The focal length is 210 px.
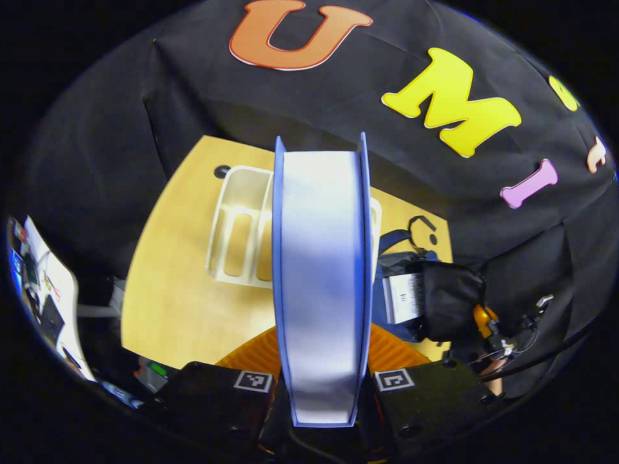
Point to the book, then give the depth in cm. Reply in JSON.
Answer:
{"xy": [322, 276], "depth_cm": 9.2}

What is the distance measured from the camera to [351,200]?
0.316 ft

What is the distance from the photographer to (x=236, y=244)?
1.560 ft

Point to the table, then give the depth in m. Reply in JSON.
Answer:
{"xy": [180, 309], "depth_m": 0.366}

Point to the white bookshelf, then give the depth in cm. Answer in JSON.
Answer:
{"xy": [235, 239], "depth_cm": 47.8}

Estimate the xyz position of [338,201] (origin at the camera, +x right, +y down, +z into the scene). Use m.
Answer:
(0.014, -0.017, 0.097)

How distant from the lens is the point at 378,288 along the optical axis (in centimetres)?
55.0

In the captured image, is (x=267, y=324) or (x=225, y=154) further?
(x=225, y=154)

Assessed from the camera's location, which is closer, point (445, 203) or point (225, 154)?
point (225, 154)

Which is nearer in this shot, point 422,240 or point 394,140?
point 394,140

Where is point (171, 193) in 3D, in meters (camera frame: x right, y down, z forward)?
(-0.375, -0.118, 0.453)

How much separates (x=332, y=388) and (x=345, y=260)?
8.7cm

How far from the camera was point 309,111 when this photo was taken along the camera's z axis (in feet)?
1.427

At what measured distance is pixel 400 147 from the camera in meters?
0.492

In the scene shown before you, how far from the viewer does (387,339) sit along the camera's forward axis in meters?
0.100

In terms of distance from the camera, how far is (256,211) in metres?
0.508

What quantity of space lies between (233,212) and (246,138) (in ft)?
0.937

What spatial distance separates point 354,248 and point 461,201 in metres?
0.804

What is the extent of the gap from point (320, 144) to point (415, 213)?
50.9cm

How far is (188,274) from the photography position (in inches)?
16.06
